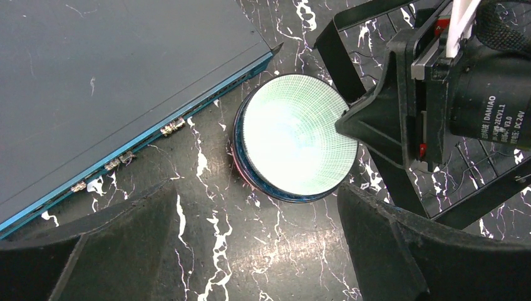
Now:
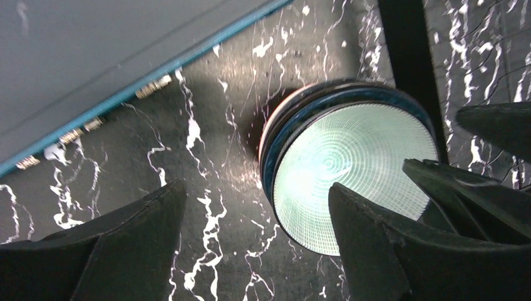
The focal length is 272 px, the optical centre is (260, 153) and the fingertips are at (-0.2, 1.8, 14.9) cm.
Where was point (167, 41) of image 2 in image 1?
[183, 93]
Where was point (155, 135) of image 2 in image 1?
[172, 168]
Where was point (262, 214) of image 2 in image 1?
[262, 230]
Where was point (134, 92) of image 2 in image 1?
[160, 128]
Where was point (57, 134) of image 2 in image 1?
[104, 161]
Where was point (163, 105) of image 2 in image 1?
[179, 144]
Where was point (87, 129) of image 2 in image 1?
[123, 160]
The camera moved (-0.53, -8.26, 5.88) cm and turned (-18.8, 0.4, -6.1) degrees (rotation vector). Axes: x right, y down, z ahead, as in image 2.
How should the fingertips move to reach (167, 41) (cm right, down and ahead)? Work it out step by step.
Same point in image 1: (183, 93)
Lens distortion: small
Without the rotation = (183, 93) rotated by (18.8, -0.4, 6.1) degrees = (182, -22)
Shift in y = -22 - 41 = -63 px
Pixels from centre = -22 - 153 = -175 px
Depth = (focal length * move down - pixels from centre * move ahead) / shift = (272 * (-8.26) - (-175) * 5.88) / (-63) = (-2246.72 - (-1029)) / (-63) = -1217.72 / (-63) = 19.3 cm
Right of the camera = (x - centre x) * depth / focal length = (167 - 260) * 19.3 / 272 = -6.6 cm
Down from the camera = (y - centre y) * depth / focal length = (41 - 153) * 19.3 / 272 = -7.9 cm
From the fingertips = (right, down, depth) - fingertips = (-6.6, -7.9, 19.3) - (-0.2, 1.8, 14.9) = (-6.4, -9.7, 4.4) cm
Between the fingers? no
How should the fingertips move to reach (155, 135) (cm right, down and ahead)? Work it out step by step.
Same point in image 1: (172, 168)
Lens distortion: small
Without the rotation = (172, 168) rotated by (18.8, -0.4, 6.1) degrees = (170, 67)
Shift in y = 67 - 135 = -68 px
Pixels from centre = 67 - 153 = -86 px
Depth = (focal length * move down - pixels from centre * move ahead) / shift = (272 * (-8.26) - (-86) * 5.88) / (-68) = (-2246.72 - (-505.68)) / (-68) = -1741.04 / (-68) = 25.6 cm
Right of the camera = (x - centre x) * depth / focal length = (155 - 260) * 25.6 / 272 = -9.9 cm
Down from the camera = (y - centre y) * depth / focal length = (135 - 153) * 25.6 / 272 = -1.7 cm
From the fingertips = (right, down, depth) - fingertips = (-9.9, -1.7, 25.6) - (-0.2, 1.8, 14.9) = (-9.7, -3.5, 10.7) cm
Between the fingers? no
